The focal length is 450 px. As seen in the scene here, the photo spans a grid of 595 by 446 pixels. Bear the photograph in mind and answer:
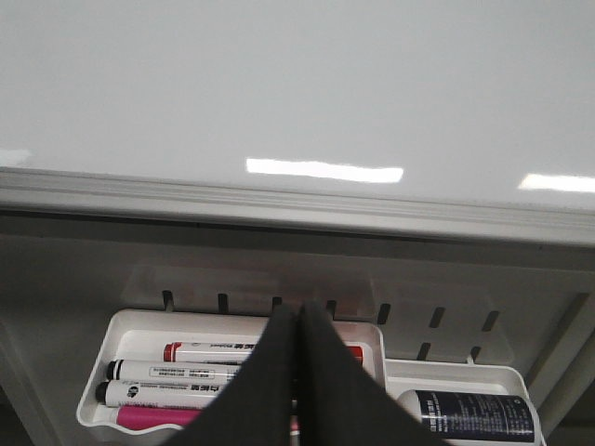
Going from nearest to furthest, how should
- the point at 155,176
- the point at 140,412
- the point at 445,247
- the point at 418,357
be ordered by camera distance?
the point at 155,176 < the point at 445,247 < the point at 140,412 < the point at 418,357

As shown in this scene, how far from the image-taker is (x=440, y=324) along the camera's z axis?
13.40 inches

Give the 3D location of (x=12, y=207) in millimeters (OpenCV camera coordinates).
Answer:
(-142, -3, 226)

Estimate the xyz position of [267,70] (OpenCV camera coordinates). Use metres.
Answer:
(-0.017, -0.073, 0.232)

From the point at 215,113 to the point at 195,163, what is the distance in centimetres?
2.7

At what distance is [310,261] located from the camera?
29.9 cm

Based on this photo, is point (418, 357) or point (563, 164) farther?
point (418, 357)

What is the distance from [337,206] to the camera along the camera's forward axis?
9.09 inches

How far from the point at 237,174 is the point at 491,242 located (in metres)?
0.134

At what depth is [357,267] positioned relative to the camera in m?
0.300

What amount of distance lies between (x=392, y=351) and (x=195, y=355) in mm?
153

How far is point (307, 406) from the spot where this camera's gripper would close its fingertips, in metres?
0.024

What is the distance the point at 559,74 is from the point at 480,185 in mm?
77

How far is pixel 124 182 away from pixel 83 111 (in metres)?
0.041

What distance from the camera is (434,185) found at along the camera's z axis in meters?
0.233

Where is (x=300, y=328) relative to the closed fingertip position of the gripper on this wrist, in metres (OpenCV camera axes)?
(-0.001, -0.007, -0.020)

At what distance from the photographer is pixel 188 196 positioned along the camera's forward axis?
231 millimetres

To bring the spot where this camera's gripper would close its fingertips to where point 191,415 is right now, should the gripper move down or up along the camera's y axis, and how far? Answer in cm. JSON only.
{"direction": "down", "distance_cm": 9.9}

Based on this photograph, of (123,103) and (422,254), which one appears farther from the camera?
(422,254)

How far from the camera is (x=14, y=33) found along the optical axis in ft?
0.749

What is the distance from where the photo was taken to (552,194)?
0.236m

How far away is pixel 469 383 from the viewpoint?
0.356 metres

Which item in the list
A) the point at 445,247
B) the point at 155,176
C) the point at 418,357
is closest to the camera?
the point at 155,176

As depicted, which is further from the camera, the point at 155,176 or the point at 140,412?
the point at 140,412

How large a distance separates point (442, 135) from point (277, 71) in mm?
90

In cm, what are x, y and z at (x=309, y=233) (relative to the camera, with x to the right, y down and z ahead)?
(0.4, 1.1, 25.0)

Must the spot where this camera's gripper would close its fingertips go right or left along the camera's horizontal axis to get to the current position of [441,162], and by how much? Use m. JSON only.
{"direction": "right", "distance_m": 0.071}
